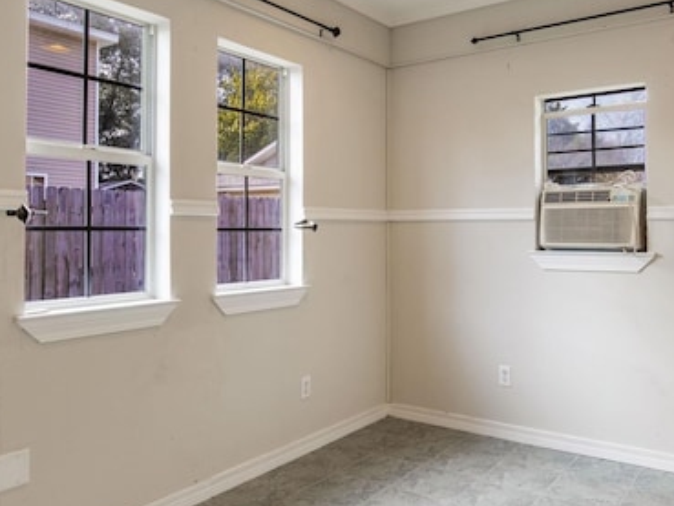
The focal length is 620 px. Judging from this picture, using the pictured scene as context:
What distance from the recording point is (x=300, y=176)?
3.48m

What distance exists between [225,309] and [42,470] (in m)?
1.01

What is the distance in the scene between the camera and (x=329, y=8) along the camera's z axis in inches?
143

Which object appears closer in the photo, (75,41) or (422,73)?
(75,41)

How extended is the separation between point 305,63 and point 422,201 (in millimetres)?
1174

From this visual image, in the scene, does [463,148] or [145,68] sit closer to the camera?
[145,68]

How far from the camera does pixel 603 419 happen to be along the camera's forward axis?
3.39 m

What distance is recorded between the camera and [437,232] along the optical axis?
13.1 feet

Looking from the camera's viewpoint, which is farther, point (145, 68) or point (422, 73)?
point (422, 73)

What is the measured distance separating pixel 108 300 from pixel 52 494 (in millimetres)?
745

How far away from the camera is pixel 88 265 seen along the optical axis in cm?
255

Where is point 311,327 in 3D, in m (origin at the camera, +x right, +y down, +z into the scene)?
(-0.14, 0.43, 3.56)

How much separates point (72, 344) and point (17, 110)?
2.84ft

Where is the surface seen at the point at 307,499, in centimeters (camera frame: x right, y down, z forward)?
(-13, 114, 289)

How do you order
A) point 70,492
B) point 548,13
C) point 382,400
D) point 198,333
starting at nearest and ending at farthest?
1. point 70,492
2. point 198,333
3. point 548,13
4. point 382,400

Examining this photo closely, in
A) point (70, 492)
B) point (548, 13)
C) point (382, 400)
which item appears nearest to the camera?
point (70, 492)

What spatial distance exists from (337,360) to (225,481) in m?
1.03

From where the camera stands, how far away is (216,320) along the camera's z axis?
2959mm

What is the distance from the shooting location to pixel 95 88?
2.58m

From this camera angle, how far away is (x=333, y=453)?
3.48 meters

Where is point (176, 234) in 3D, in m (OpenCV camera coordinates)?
(-0.70, -0.08, 2.76)

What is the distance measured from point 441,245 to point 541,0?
156 cm

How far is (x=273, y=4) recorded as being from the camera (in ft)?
10.6
